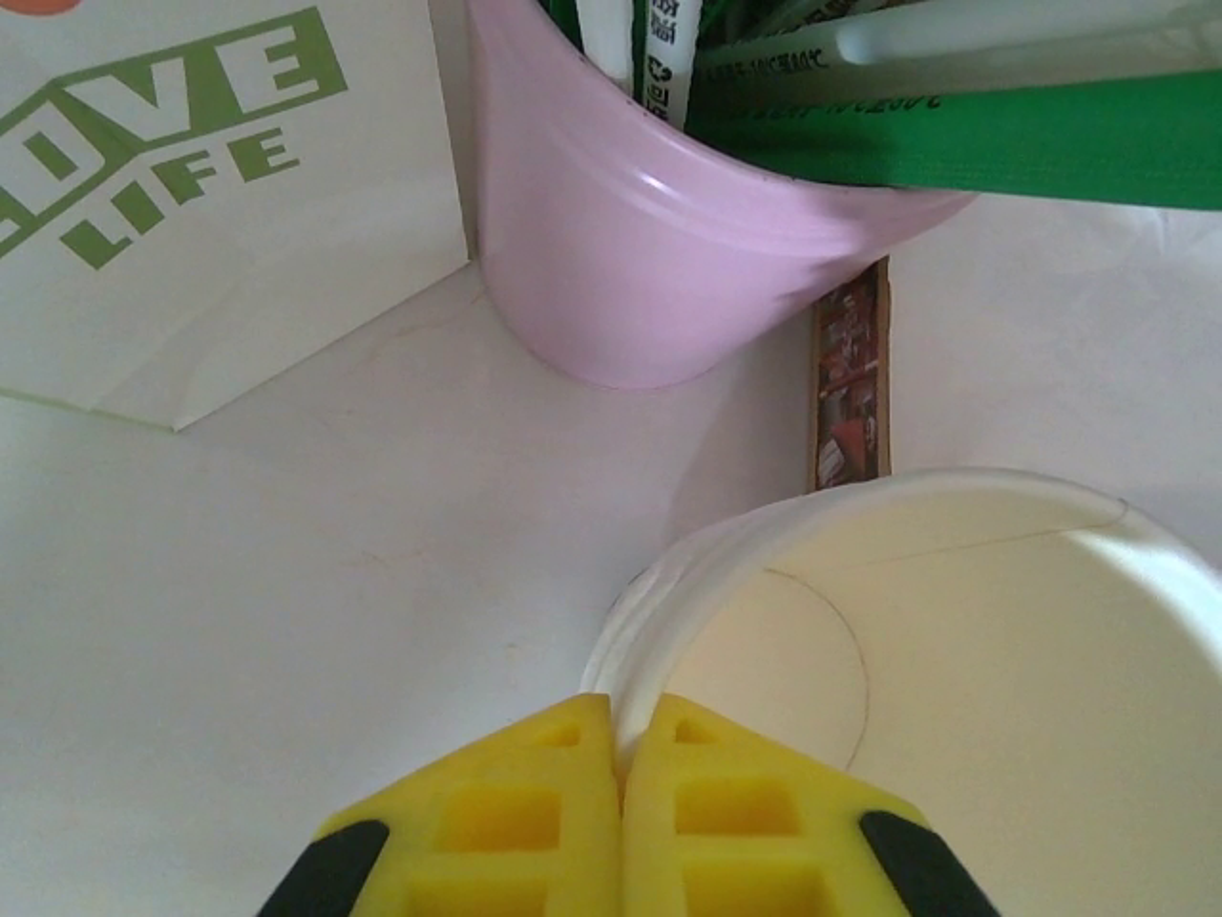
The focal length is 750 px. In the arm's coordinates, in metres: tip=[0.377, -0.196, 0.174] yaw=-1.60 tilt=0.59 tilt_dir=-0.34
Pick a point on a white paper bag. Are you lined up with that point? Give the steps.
White paper bag: pixel (226, 172)
Where the gripper would land: (529, 617)
Error right in the image ≈ -0.065 m
Error up in the image ≈ 0.094 m
Image right, in the arm's axes = (cos(yaw), sin(yaw)) = (cos(-1.60), sin(-1.60)) = (-0.029, -1.000)
Image up, in the arm's axes = (-sin(yaw), cos(yaw)) = (1.000, -0.029)
Move = error right · image right + error up · image up = -0.065 · (-0.029, -1.000) + 0.094 · (1.000, -0.029) = (0.096, 0.062) m
New position = tip + move = (0.377, -0.196) + (0.096, 0.062) = (0.473, -0.134) m
Distance to move = √(0.096² + 0.062²) = 0.114 m
Lined up (within 0.02 m)? 0.114 ≥ 0.02, so no
